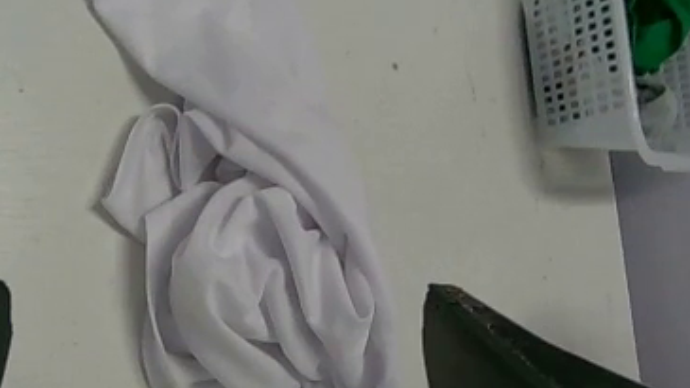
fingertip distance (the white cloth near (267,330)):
236 mm.
